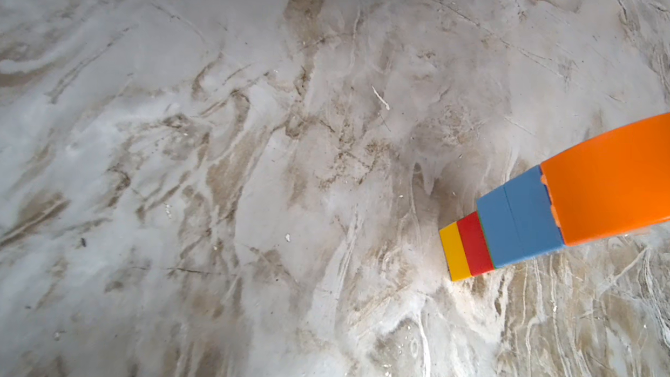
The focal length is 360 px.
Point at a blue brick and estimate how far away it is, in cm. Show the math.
Location: (537, 231)
Endpoints: (519, 176), (544, 253)
Size in the image = √((544 - 519)² + (253 - 176)²) = 81 px
Physical size ≈ 3.1 cm
Distance from the camera = focal length × physical size / size in the image = 360 × 3.1 / 81 = 13.8 cm
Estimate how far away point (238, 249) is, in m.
0.185
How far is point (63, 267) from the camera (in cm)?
15.7
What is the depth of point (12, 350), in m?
0.144
